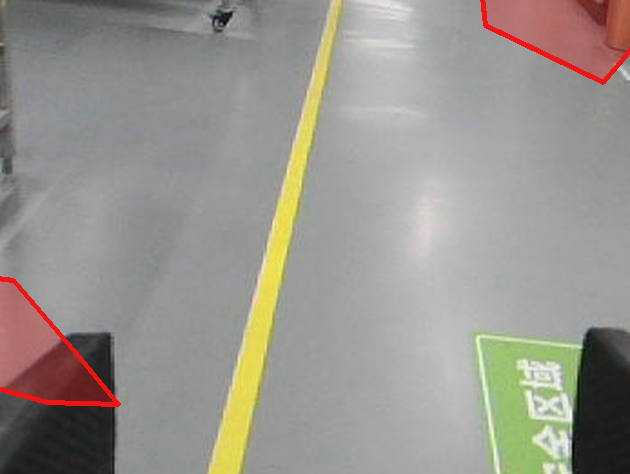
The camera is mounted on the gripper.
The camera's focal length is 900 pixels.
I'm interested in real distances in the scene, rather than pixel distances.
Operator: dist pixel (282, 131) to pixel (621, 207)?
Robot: 1.13m
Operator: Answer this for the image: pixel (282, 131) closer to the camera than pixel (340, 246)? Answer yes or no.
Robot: no
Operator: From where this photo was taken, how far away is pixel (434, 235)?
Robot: 2.46m
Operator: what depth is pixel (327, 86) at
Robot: 3.51m
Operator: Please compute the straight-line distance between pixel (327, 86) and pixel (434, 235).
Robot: 1.24m
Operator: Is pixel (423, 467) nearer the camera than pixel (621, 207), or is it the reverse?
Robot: pixel (423, 467)
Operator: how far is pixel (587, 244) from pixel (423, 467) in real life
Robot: 1.07m
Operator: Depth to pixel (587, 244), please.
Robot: 2.48m
